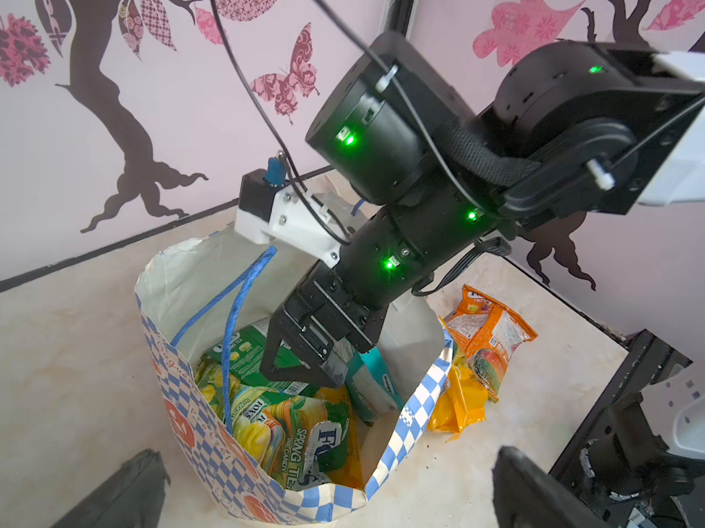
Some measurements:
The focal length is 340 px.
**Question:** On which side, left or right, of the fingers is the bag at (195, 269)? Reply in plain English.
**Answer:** In the photo, the bag at (195, 269) is found to the left of the gripper.

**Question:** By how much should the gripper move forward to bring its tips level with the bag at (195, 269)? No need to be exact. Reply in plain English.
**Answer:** Moving straight along its axis, the tool tip reaches the level of the bag at (195, 269) after 25 cm.

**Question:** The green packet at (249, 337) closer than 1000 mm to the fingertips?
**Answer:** yes

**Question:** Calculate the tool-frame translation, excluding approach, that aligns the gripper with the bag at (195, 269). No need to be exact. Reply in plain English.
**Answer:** The sideways and vertical offset from the gripper's axis to the bag at (195, 269) is 12 cm left and 6 cm down.

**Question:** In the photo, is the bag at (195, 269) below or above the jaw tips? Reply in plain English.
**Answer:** The bag at (195, 269) appears above the jaw tips in the photo.

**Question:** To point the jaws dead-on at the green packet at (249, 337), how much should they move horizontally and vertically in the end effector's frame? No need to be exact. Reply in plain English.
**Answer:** The in-plane displacement from the gripper axis to the green packet at (249, 337) amounts to 10 cm left and 21 cm down.

